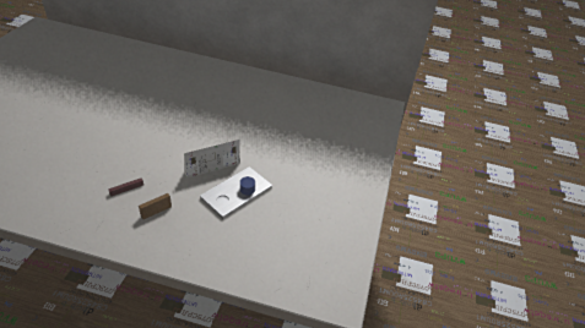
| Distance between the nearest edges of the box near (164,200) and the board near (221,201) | 54 millimetres |
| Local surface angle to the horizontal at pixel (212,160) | 90° |
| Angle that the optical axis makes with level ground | 43° |
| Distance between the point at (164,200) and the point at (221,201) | 104 millimetres |
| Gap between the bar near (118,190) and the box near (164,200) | 71 millimetres |
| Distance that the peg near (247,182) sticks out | 21 millimetres |
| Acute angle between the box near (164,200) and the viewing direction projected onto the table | 49° |
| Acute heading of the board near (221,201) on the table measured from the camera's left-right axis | 45° |
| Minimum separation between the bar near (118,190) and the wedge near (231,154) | 81 millimetres |
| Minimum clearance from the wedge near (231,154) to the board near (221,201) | 27 millimetres |
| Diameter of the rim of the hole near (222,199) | 24 millimetres |
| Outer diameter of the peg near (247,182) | 31 millimetres |
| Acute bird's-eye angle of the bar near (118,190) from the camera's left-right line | 33° |
